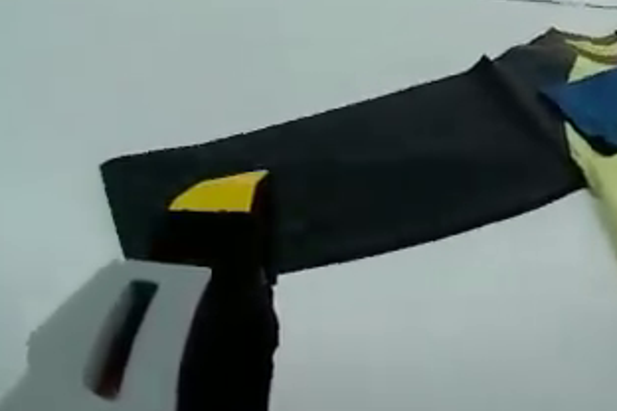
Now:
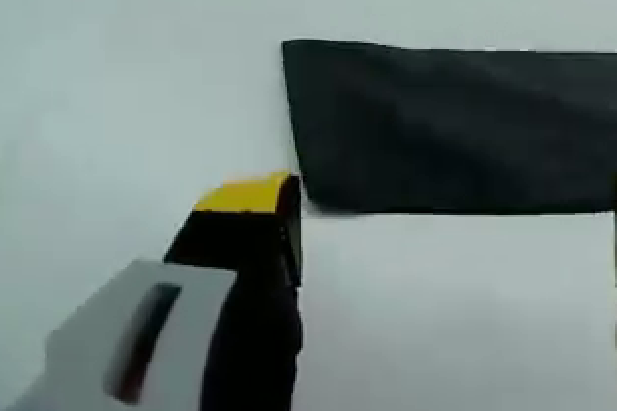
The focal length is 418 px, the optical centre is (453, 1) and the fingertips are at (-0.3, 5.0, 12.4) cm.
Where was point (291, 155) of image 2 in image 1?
[126, 254]
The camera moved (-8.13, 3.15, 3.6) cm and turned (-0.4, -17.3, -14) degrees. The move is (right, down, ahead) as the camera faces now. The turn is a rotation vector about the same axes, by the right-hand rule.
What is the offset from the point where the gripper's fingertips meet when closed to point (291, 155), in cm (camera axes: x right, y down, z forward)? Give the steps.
Same point in image 1: (126, 254)
Lens distortion: too large to triangulate
Depth by eye ≈ 14.9 cm
Right of the camera ≈ -6.4 cm
Down from the camera ≈ 6.1 cm
From the fingertips = (right, down, depth) - fingertips = (-6.4, 6.1, 14.9) - (-0.3, 5.0, 12.4) = (-6.1, 1.1, 2.5) cm
Would the fingertips close on that exact spot? no
